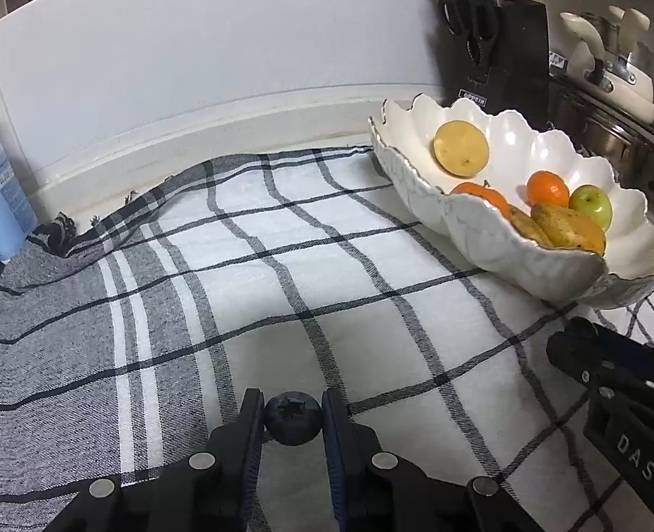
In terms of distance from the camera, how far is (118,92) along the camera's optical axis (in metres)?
0.25

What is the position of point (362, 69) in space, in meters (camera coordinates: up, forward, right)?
(0.248, 0.366, 0.050)

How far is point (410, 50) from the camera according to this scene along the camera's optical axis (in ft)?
1.22

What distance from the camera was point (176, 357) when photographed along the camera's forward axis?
16.6 centimetres

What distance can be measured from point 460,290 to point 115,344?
0.22 m

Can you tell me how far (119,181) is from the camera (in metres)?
0.30

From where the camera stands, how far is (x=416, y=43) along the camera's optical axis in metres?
0.37

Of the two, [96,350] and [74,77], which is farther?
[74,77]

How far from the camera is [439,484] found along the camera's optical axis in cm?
6.4

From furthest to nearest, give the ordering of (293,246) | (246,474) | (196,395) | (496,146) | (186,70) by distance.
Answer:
1. (496,146)
2. (186,70)
3. (293,246)
4. (196,395)
5. (246,474)

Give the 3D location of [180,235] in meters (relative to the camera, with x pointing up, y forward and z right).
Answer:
(0.026, 0.243, -0.113)

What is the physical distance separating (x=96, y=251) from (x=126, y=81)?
17.9cm

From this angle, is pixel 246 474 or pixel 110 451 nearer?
pixel 246 474

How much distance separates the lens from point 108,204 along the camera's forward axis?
0.954 feet

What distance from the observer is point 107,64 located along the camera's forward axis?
229mm

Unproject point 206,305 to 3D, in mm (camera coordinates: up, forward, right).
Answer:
(-23, 193, -73)

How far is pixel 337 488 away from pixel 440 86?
51.3 cm

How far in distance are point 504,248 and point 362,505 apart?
0.486 ft

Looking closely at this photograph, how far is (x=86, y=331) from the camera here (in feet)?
0.57

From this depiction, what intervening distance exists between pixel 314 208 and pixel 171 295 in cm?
13.3

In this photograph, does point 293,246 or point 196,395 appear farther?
point 293,246

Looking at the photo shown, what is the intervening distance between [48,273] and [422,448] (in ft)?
0.95

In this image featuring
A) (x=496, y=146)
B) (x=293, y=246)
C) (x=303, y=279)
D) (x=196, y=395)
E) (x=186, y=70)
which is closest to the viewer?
(x=196, y=395)
